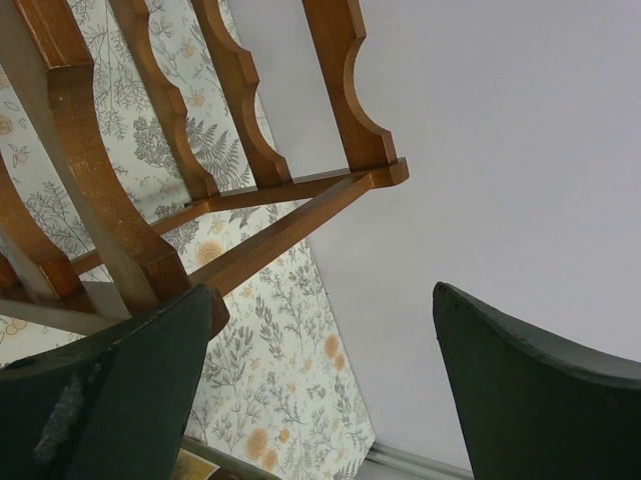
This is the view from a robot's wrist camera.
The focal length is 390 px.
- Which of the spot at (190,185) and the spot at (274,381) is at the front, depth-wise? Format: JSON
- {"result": "spot at (190,185)"}
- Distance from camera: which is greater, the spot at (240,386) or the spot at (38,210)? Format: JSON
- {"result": "spot at (240,386)"}
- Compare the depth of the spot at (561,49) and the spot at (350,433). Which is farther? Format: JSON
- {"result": "spot at (350,433)"}
